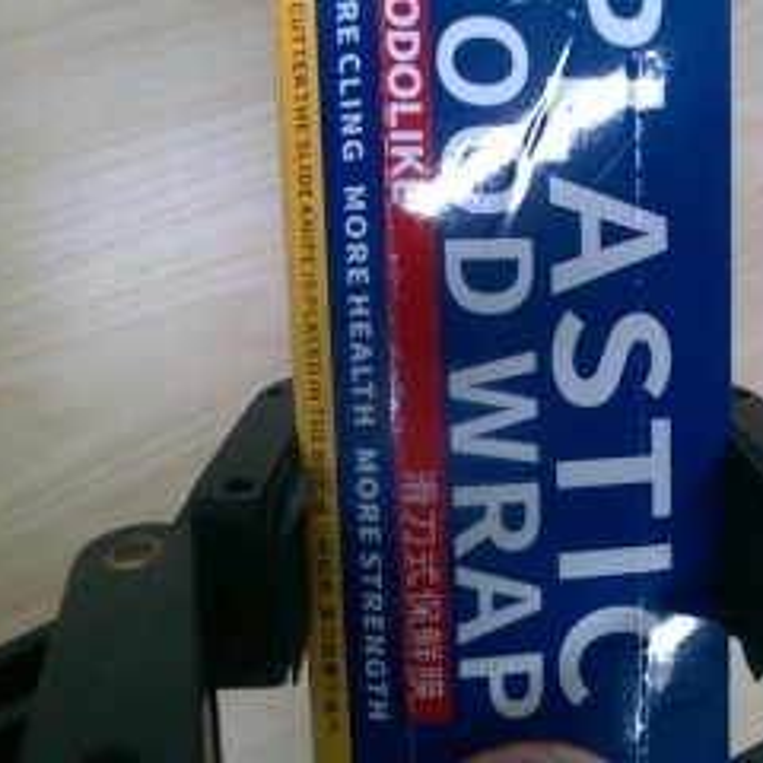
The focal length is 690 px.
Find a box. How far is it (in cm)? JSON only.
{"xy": [510, 125], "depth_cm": 7.9}
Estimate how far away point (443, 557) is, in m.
0.082
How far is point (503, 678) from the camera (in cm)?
8.4
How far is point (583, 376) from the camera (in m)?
0.082
